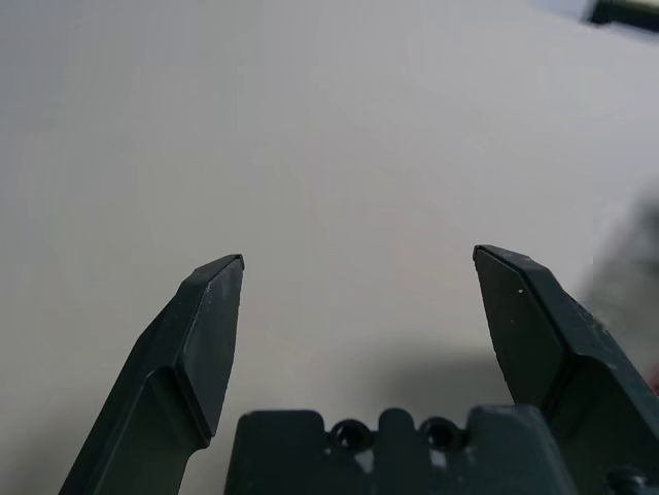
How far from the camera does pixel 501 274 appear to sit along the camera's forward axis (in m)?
0.10

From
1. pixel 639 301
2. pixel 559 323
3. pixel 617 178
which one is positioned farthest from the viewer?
pixel 617 178

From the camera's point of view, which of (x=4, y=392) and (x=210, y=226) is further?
(x=210, y=226)

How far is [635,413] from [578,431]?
0.01 metres

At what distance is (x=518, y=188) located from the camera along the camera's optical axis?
34.7cm

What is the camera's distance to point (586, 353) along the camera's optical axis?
74 millimetres

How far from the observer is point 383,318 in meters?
0.23

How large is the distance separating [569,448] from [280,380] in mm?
142

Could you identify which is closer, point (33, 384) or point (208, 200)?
point (33, 384)

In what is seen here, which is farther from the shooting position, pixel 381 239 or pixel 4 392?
pixel 381 239

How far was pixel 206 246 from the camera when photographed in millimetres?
264

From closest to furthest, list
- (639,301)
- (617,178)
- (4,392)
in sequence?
(4,392) → (639,301) → (617,178)

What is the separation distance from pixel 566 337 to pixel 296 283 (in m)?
0.18

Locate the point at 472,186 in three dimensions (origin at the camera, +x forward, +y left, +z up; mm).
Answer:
(343, -120, 54)

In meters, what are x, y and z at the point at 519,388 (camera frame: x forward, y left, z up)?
(0.093, -0.044, -0.032)

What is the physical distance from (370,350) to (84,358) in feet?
0.47

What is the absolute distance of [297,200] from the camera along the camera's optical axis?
1.019 ft

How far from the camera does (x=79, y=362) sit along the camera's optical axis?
0.20 metres

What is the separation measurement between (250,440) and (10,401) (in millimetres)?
181

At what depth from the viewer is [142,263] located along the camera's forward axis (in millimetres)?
248

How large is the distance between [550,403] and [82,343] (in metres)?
0.21

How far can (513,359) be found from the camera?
97mm

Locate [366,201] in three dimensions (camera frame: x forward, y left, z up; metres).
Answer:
(0.316, -0.028, 0.037)
